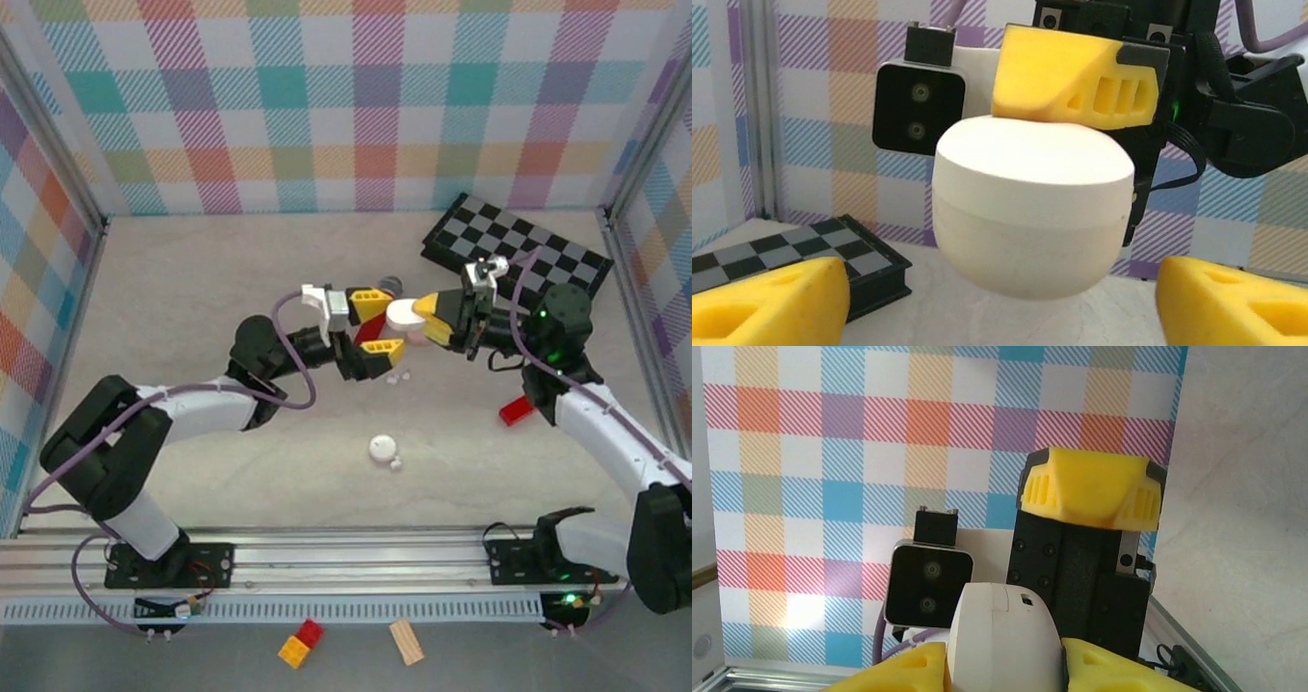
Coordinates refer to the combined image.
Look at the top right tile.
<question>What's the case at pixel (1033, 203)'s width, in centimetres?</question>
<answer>3.7 cm.</answer>
